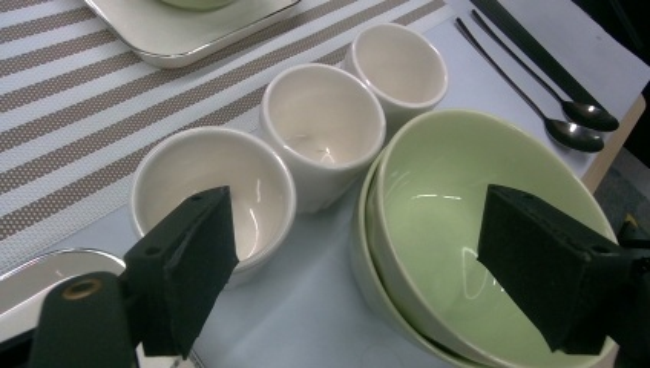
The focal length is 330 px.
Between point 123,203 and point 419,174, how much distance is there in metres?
0.168

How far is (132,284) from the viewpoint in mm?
64

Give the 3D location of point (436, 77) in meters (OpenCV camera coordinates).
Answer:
(0.068, -0.066, 0.206)

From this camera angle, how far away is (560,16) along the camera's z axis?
409 millimetres

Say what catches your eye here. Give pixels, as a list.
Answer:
- white cup (207, 184)

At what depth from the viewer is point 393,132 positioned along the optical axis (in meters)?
0.203

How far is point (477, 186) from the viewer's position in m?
0.204

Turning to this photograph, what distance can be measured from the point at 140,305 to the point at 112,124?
17.5cm

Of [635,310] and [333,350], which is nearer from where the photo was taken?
[635,310]

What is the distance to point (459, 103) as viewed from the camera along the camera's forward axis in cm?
29.5

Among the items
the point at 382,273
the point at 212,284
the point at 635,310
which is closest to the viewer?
the point at 635,310

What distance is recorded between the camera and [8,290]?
5.59 inches

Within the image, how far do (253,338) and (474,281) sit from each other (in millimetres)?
131

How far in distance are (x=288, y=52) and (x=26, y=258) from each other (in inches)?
8.18

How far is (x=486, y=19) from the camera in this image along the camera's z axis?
0.360m

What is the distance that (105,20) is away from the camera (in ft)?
0.691

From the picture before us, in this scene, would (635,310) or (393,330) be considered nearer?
(635,310)

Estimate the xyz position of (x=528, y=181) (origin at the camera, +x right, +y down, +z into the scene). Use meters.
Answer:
(0.115, -0.001, 0.188)
